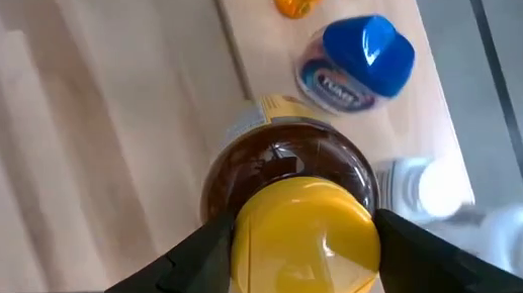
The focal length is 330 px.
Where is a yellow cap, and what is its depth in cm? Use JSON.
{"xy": [304, 245], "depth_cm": 9.1}
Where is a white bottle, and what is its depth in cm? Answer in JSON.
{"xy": [420, 192], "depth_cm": 22.7}
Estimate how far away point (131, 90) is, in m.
0.29
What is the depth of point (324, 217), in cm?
9.0
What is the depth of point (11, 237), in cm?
25.9
